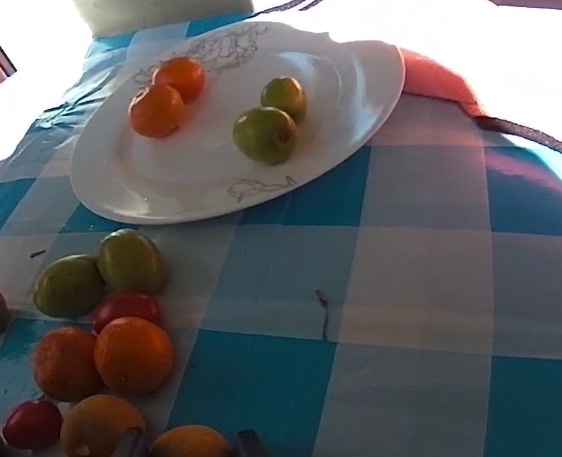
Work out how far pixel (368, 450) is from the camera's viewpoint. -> 0.160 m
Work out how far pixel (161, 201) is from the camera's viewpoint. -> 0.255 m
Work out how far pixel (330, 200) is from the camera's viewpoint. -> 0.241 m
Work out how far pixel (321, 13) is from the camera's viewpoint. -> 0.341 m
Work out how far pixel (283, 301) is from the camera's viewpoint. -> 0.208 m
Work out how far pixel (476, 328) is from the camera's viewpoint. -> 0.180 m
